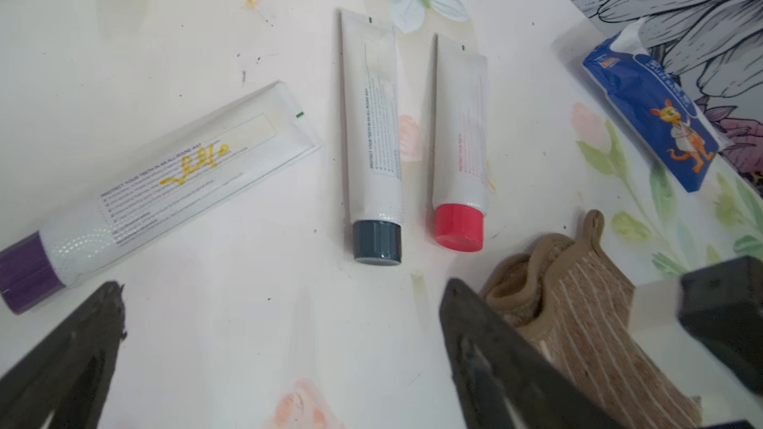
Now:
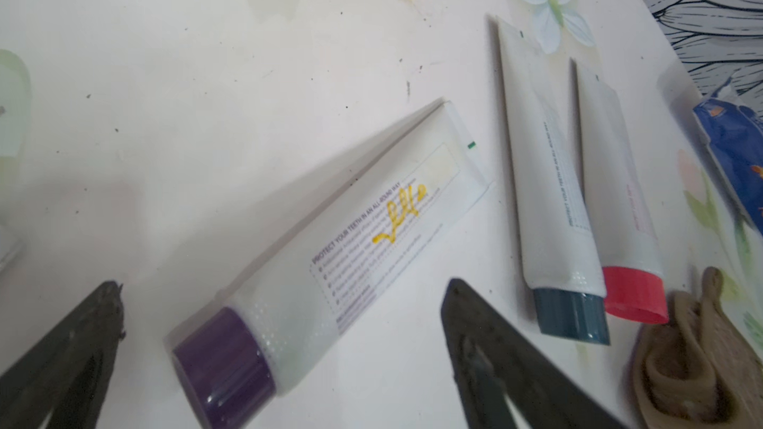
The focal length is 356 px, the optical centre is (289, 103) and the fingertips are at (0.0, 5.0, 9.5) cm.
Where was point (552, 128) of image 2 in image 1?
[375, 93]
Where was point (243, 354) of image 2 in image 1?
[33, 259]
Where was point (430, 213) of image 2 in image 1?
[230, 165]
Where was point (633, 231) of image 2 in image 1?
[456, 172]
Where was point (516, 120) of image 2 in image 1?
[348, 91]
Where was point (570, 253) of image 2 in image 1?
[367, 189]
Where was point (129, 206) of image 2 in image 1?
out of view
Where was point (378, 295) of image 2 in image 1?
[160, 220]
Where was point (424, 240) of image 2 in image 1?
[218, 184]
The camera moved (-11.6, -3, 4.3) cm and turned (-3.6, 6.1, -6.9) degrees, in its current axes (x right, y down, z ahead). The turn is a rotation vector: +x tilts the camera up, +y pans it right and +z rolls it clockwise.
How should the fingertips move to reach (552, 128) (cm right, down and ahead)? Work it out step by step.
Match in image 1: (375, 93)
Lens distortion: small
Without the rotation = (375, 93) rotated by (3.6, -6.1, 6.9) degrees = (338, 79)
Disparity in x = 338 − 552 = -214 px
Pixels from centre = 338 − 289 = 49 px
Depth = (focal length × move right − pixels from centre × move ahead) ÷ disparity = (356 × (-11.6) − 49 × 4.3) ÷ (-214) = (-4129.6 − 210.7) ÷ (-214) = -4340.3 ÷ (-214) = 20.3 cm
Right of the camera = (x − centre x) × depth ÷ focal length = (552 − 289) × 20.3 ÷ 356 = 15.0 cm
Down from the camera = (y − centre y) × depth ÷ focal length = (128 − 103) × 20.3 ÷ 356 = 1.4 cm
From the fingertips = (right, down, depth) − fingertips = (15.0, 1.4, 20.3) − (0.0, 5.0, 9.5) = (15.0, -3.6, 10.8) cm
Between the fingers? no
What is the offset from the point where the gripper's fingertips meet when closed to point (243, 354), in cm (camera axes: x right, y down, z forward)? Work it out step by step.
Match in image 1: (33, 259)
Lens distortion: small
Without the rotation = (33, 259) rotated by (3.6, -6.1, 6.9) degrees = (-40, 210)
Disparity in x = -40 − 243 = -283 px
Pixels from centre = -40 − 289 = -329 px
Depth = (focal length × move right − pixels from centre × move ahead) ÷ disparity = (356 × (-11.6) − (-329) × 4.3) ÷ (-283) = (-4129.6 − (-1414.7)) ÷ (-283) = -2714.9 ÷ (-283) = 9.6 cm
Right of the camera ≈ -1.3 cm
Down from the camera ≈ 6.3 cm
From the fingertips = (right, down, depth) − fingertips = (-1.3, 6.3, 9.6) − (0.0, 5.0, 9.5) = (-1.3, 1.3, 0.1) cm
Between the fingers? maybe
